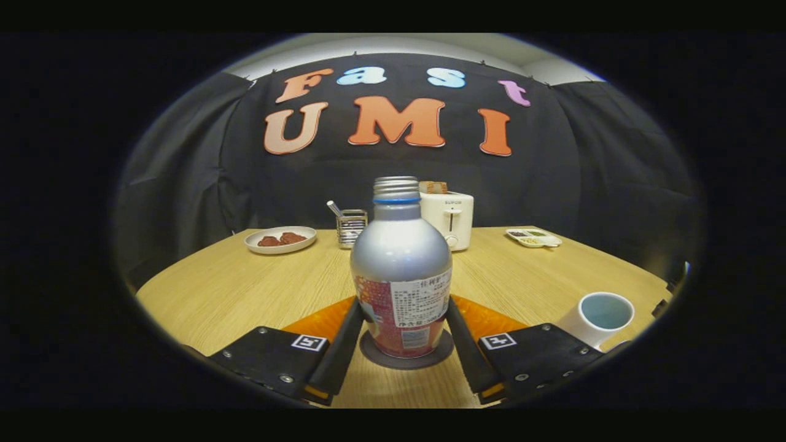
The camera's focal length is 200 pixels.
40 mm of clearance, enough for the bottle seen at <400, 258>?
no
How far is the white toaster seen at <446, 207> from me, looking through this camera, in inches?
17.6 in, roughly.
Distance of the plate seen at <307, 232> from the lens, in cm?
Somewhere near 58.7 cm.
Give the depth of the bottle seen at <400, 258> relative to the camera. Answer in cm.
Roughly 10.3 cm.
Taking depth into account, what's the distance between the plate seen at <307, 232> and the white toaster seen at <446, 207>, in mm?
Best guess: 423 mm.
